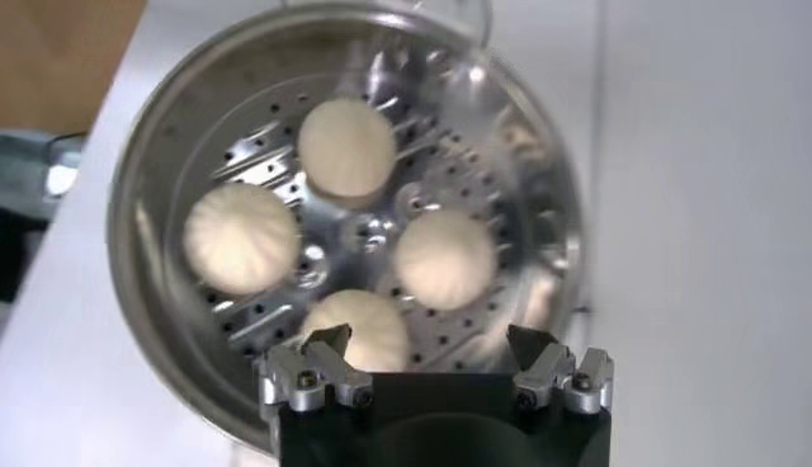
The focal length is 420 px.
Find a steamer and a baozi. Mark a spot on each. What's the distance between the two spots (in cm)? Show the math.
Steamer: pixel (152, 190), depth ≈ 26.6 cm
Baozi: pixel (444, 256), depth ≈ 29.1 cm
Difference across the image ≈ 19.5 cm
Depth difference = 29.1 - 26.6 = 2.5 cm
Distance = √(difference across the image² + depth difference²) = √(19.5² + 2.5²) = 19.7 cm
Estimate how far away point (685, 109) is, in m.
0.611
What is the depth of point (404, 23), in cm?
30.1
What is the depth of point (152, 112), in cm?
24.9
